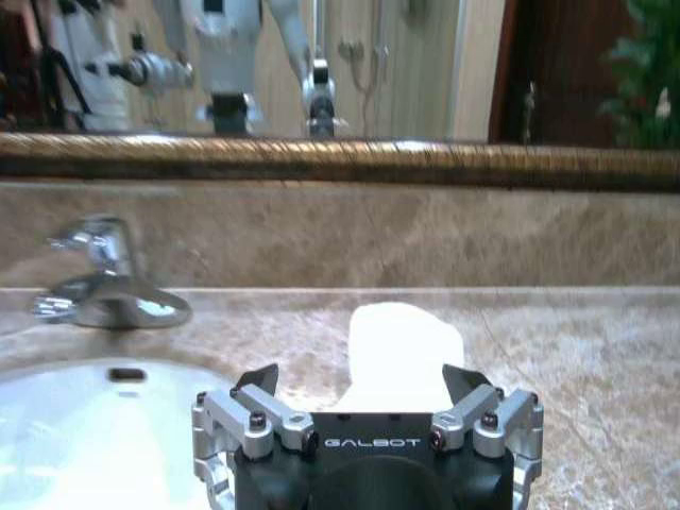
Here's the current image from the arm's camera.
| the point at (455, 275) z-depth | 55.9 centimetres. |
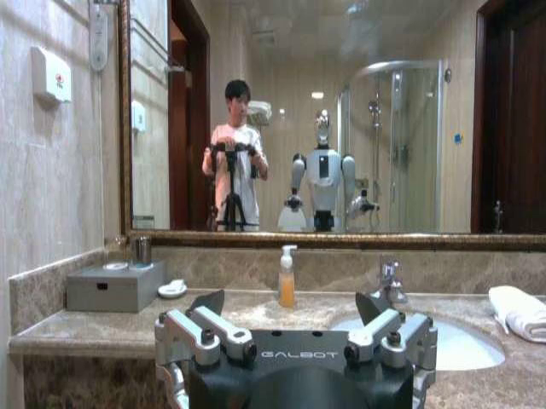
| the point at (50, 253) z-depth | 90.1 centimetres. |
